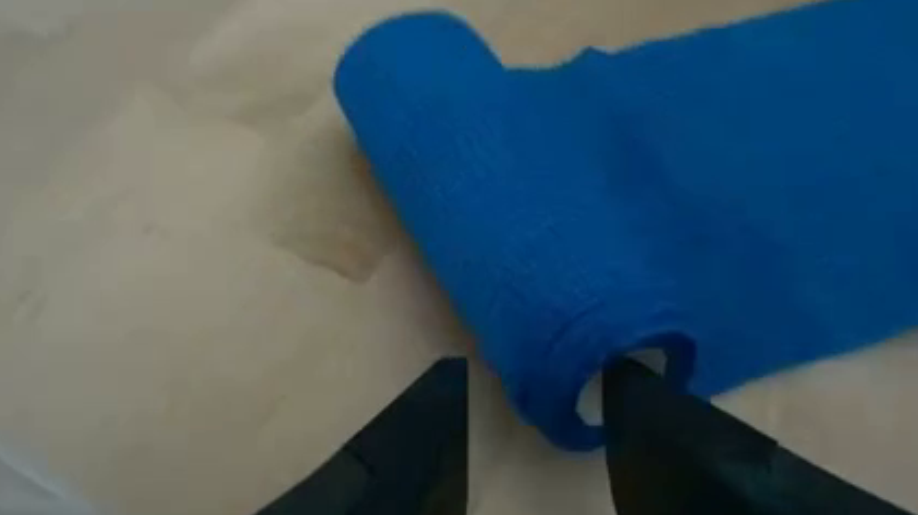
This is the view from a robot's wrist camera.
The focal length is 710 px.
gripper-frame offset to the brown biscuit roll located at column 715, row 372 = not visible
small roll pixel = column 478, row 177
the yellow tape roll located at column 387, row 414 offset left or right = no yellow tape roll visible
